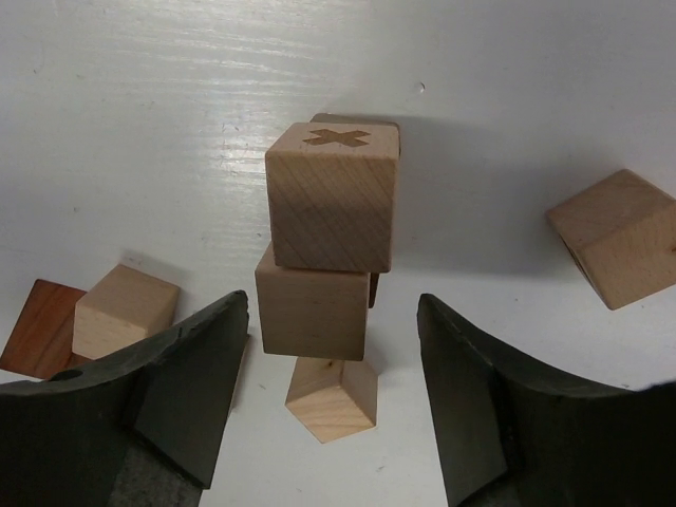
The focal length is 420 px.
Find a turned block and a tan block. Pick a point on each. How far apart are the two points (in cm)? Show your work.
Turned block: pixel (331, 399), depth ~ 17.4 cm
Tan block: pixel (313, 312), depth ~ 11.1 cm
Gap across the image ~ 4.6 cm
Depth gap = 17.4 - 11.1 = 6.3 cm
Distance = sqrt(gap across the image**2 + depth gap**2) = sqrt(4.6**2 + 6.3**2) = 7.8 cm
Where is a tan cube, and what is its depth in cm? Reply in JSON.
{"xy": [618, 239], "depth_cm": 12.5}
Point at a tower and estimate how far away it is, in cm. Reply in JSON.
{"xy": [330, 254], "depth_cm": 10.3}
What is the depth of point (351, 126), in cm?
12.4
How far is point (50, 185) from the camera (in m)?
0.169
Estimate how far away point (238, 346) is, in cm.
13.9
